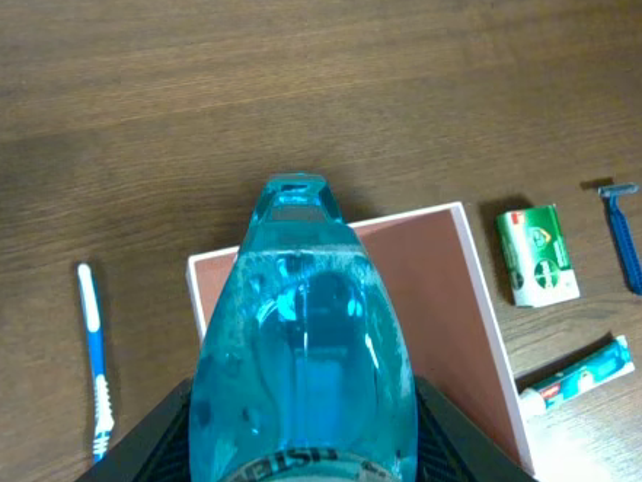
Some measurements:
what's the real distance the spot at x=491, y=444 to the spot at x=635, y=127
[centimetres] Number only.
59
Given the spot at x=491, y=444 and the spot at x=262, y=72, return the one farther from the camera.
spot at x=262, y=72
Depth reading at the spot at x=115, y=353, in centimetres? Number only.
34
From where this photo was taken, how far away is the spot at x=0, y=101, in centimetres? Number only.
35
Would you say the spot at x=552, y=472 sits under 77 centimetres away from the camera?
Yes
How far do you reckon the spot at x=552, y=472 is from the spot at x=150, y=108, in centimetres? Number only.
47
